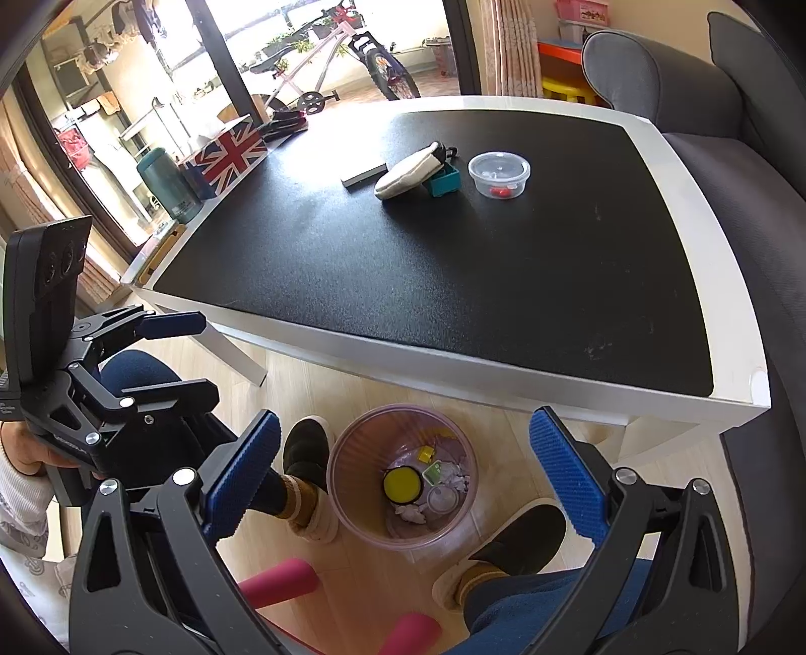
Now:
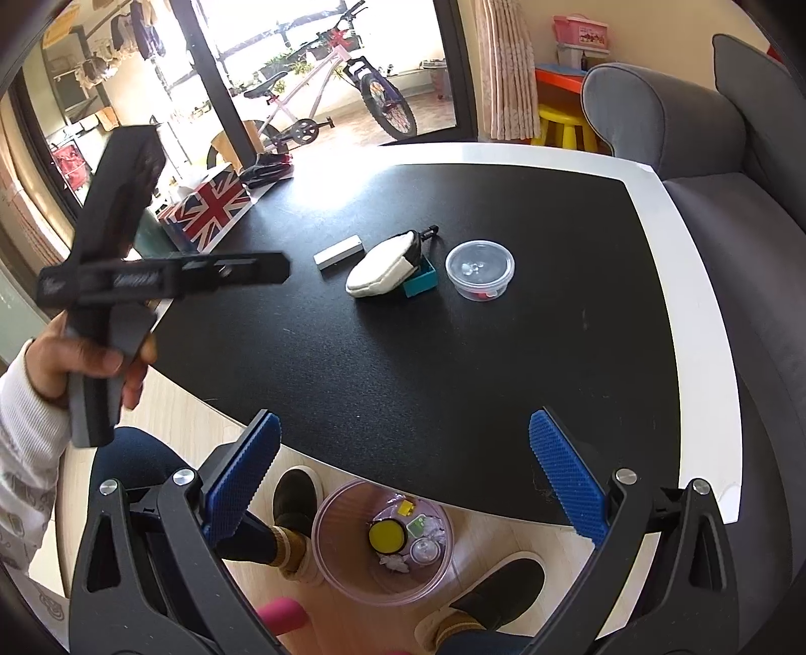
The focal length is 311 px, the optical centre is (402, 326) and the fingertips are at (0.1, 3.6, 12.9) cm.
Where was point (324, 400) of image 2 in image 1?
[354, 282]
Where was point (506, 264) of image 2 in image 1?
[523, 167]
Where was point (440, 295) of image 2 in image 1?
[463, 195]
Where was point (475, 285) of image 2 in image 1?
[496, 179]
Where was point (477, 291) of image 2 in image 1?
[499, 186]
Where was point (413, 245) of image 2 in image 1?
[438, 148]
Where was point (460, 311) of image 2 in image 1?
[482, 208]
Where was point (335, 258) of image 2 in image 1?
[360, 176]
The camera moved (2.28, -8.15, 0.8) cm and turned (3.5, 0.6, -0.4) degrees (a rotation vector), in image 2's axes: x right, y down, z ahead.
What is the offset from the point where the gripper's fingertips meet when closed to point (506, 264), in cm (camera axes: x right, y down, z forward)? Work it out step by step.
In image 1: (523, 167)
Lens distortion: too large to triangulate
Depth by eye ≈ 25.3 cm
Right of the camera ≈ 8.9 cm
Down from the camera ≈ -5.3 cm
From the fingertips = (right, down, depth) − fingertips = (8.9, -5.3, 25.3) − (0.1, 3.6, 12.9) = (8.8, -8.9, 12.4) cm
Would closing now pinch that exact spot? no
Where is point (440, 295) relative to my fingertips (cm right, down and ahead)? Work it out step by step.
In image 1: (463, 195)
Lens distortion: too large to triangulate
Depth by eye ≈ 28.0 cm
Right of the camera = (x − centre x) × depth / focal length = (440 − 402) × 28.0 / 311 = 3.4 cm
Down from the camera = (y − centre y) × depth / focal length = (295 − 326) × 28.0 / 311 = -2.8 cm
From the fingertips = (right, down, depth) − fingertips = (3.4, -2.8, 28.0) − (0.1, 3.6, 12.9) = (3.3, -6.4, 15.1) cm
Would closing now pinch that exact spot? no
